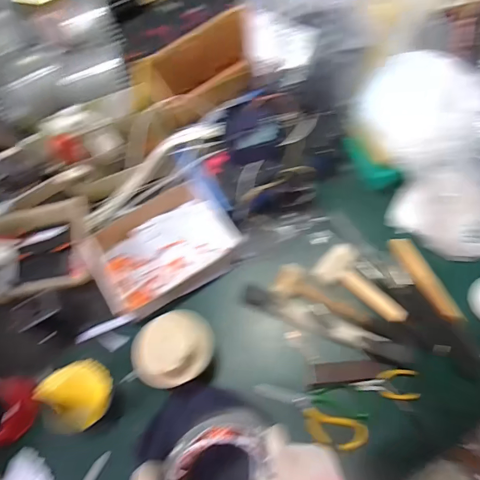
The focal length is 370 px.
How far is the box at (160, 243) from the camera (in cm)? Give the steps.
Endpoints: (99, 289), (227, 217)
Real span ~ 29.5 cm
Apparent span = sqrt((227 - 99)**2 + (289 - 217)**2) = 147 px
Distance = focal length * real span / apparent span = 370 * 29.5 / 147 = 74.3 cm
